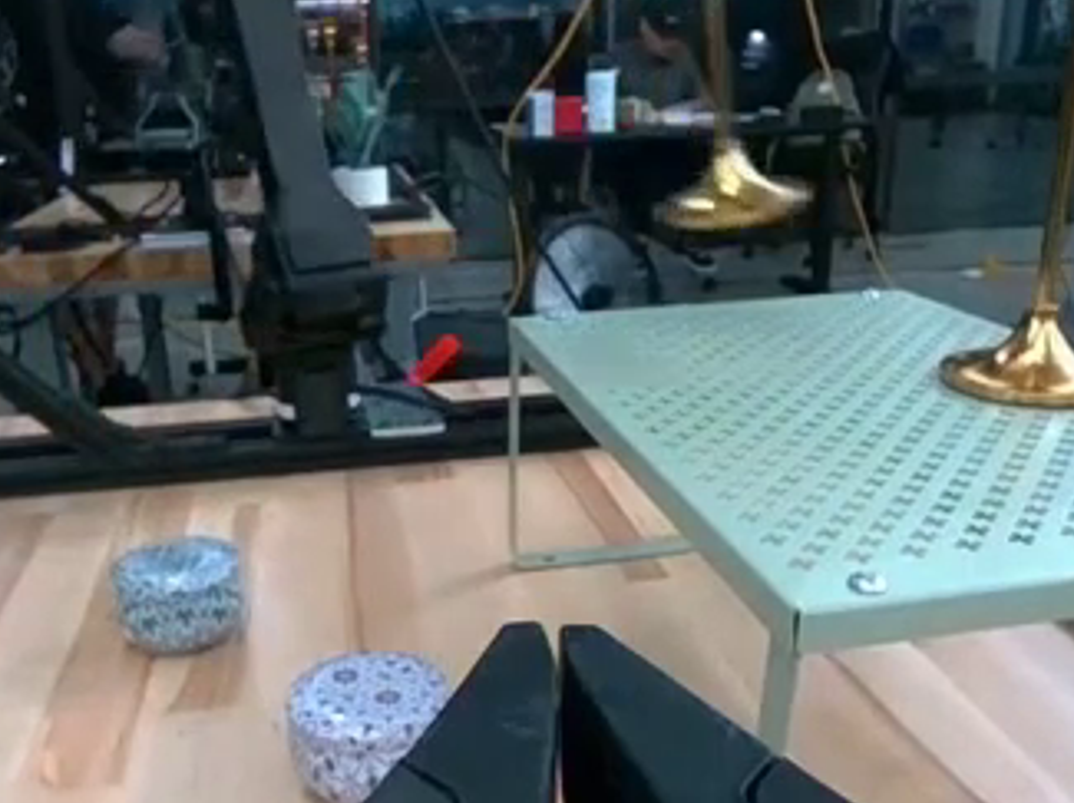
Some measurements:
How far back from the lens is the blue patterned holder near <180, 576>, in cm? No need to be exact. About 51 cm
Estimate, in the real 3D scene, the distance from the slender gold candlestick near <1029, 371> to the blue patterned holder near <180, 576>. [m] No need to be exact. About 0.37 m
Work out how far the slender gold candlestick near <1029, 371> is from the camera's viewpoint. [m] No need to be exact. About 0.40 m
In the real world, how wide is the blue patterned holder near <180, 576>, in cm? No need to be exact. About 6 cm
